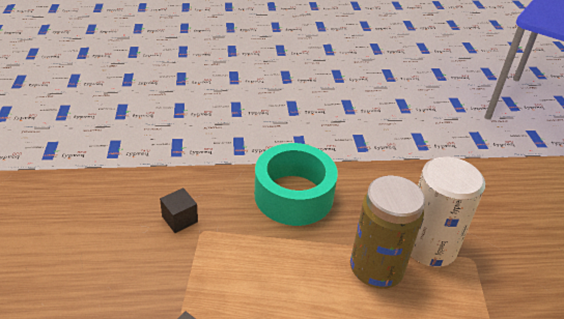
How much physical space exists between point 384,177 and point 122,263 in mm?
317

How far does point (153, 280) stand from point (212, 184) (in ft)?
0.545

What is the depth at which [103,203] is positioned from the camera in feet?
2.311

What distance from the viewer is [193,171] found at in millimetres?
760

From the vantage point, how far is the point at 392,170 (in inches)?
30.99

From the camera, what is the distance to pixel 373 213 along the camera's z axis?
22.47 inches

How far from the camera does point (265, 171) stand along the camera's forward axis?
2.293 ft

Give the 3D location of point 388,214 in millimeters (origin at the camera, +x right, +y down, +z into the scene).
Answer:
(106, 55, 555)

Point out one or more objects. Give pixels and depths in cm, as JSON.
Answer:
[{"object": "jar", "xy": [387, 231], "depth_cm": 56.6}, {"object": "block", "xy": [178, 210], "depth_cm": 65.8}, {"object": "can", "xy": [446, 209], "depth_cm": 59.5}]

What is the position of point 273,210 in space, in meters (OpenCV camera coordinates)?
(-0.011, 0.065, 0.691)

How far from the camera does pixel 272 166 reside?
732 mm

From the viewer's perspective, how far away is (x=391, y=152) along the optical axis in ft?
7.058

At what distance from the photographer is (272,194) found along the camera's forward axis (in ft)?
2.211
